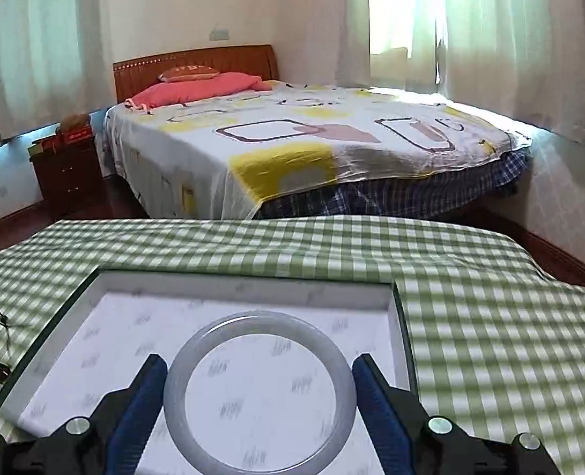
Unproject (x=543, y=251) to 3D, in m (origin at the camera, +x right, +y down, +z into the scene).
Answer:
(1.267, 0.024, 1.303)

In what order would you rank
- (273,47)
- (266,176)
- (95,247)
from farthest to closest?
(273,47) > (266,176) > (95,247)

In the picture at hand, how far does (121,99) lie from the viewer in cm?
206.5

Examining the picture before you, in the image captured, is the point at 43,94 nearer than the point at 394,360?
No

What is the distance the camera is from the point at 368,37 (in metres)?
1.713

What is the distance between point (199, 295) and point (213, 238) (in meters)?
0.159

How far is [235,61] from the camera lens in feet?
8.195

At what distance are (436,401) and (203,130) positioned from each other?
0.800 m

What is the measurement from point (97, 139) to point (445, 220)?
2.270m

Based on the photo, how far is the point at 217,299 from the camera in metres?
0.337

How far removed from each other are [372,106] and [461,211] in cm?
54.9

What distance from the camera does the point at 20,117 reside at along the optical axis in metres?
1.602

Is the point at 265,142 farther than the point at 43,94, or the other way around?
the point at 43,94

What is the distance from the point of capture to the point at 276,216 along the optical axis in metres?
0.626

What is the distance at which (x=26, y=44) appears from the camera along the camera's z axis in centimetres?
143.4

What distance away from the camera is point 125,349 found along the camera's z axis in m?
0.275

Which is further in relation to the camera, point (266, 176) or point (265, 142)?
point (265, 142)

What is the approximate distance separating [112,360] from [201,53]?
2.669m

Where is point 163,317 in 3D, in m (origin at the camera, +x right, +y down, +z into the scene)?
(-0.132, 0.081, 0.315)

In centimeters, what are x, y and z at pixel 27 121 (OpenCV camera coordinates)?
(-179.9, -88.7, 165.0)

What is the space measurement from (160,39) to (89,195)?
135.4cm

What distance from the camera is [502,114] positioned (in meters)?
1.234

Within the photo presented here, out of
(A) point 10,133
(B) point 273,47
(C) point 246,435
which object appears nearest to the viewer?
(C) point 246,435
